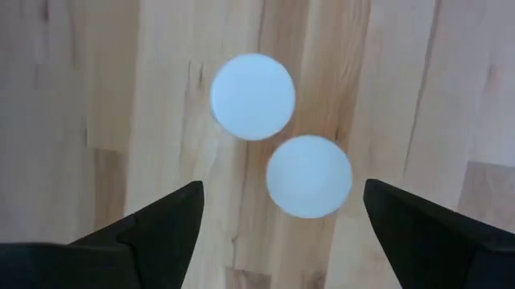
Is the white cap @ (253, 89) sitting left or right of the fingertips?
left

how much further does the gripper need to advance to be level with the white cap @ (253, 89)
about 1.6 in

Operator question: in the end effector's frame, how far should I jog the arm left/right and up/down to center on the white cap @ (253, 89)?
0.5 in to the left / 1.5 in up

